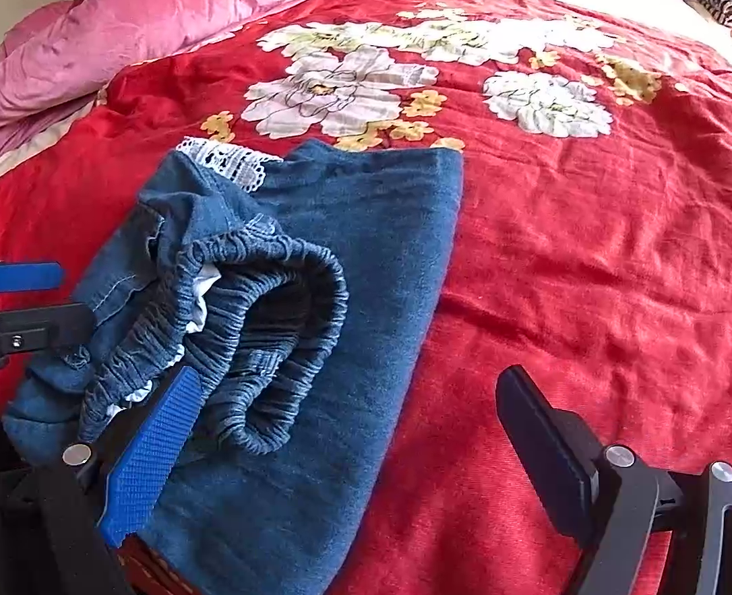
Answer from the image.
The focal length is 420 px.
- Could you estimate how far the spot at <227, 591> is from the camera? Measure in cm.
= 12.3
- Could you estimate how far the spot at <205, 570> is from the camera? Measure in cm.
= 13.0
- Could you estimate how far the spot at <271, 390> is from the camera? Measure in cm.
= 14.5
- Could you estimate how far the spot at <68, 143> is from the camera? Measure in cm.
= 35.6
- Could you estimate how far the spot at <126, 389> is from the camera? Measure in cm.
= 12.9
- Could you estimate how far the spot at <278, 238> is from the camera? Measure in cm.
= 14.6
